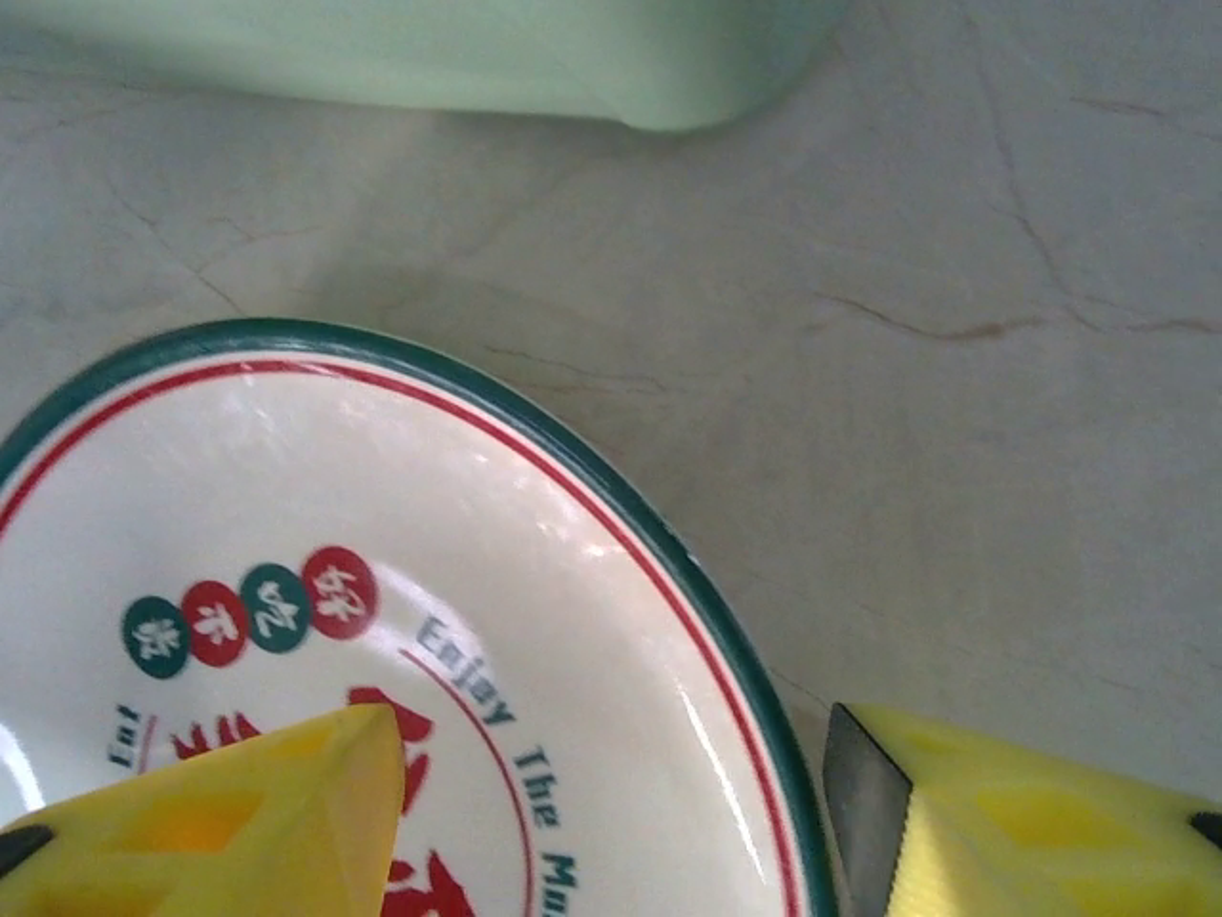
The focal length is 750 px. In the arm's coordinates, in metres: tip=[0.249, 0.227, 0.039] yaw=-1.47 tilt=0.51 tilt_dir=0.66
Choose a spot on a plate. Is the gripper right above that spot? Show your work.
Plate: pixel (273, 524)
Where the gripper would land: (650, 693)
Offset right in the picture ≈ -0.072 m
Offset up in the picture ≈ 0.023 m
Picture right, in the arm's axes = (cos(yaw), sin(yaw)) = (cos(-1.47), sin(-1.47)) = (0.101, -0.995)
Picture up, in the arm's axes = (-sin(yaw), cos(yaw)) = (0.995, 0.101)
Move = offset right · picture right + offset up · picture up = -0.072 · (0.101, -0.995) + 0.023 · (0.995, 0.101) = (0.016, 0.074) m
Target = tip + move = (0.249, 0.227) + (0.016, 0.074) = (0.265, 0.301) m
Distance to move = √(0.016² + 0.074²) = 0.076 m
Lined up (within 0.02 m)? 0.076 ≥ 0.02, so no
